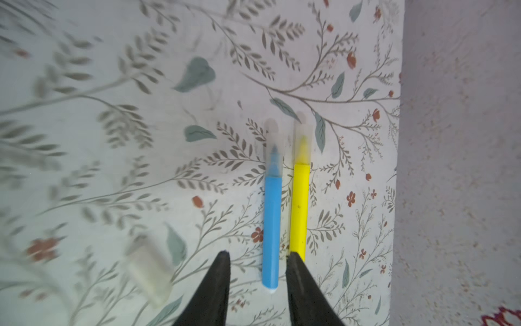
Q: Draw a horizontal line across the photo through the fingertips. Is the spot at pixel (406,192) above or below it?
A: In the photo, the spot at pixel (406,192) is above the fingertips.
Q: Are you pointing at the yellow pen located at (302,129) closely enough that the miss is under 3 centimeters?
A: No
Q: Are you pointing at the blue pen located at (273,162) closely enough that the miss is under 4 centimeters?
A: Yes
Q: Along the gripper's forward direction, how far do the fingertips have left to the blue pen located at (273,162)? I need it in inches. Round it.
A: 3 inches in the pointing direction.
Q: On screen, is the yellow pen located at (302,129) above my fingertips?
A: Yes.
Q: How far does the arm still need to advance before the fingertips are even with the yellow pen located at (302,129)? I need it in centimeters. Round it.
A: The yellow pen located at (302,129): 11 centimeters.
